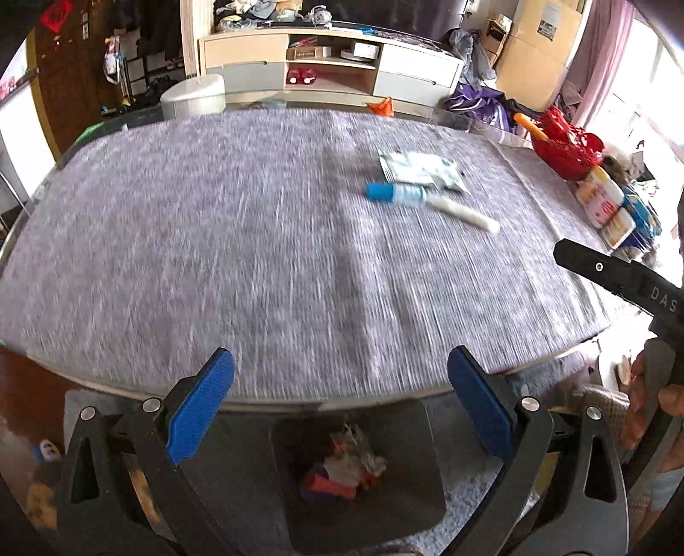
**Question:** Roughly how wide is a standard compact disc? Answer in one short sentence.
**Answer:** A standard compact disc is about 12 centimetres across.

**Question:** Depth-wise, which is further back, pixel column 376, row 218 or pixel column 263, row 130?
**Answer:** pixel column 263, row 130

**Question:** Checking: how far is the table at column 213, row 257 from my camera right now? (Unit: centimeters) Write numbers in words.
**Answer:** nineteen centimetres

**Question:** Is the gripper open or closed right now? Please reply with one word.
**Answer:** Open

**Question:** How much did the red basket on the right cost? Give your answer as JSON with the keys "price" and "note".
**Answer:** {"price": null, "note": "The photo can't show what the basket cost."}

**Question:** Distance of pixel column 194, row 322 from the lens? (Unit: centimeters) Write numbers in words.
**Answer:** sixteen centimetres

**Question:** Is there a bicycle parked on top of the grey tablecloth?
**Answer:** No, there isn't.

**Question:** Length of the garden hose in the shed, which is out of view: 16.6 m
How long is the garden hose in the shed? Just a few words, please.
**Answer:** It's 16.6 m long.

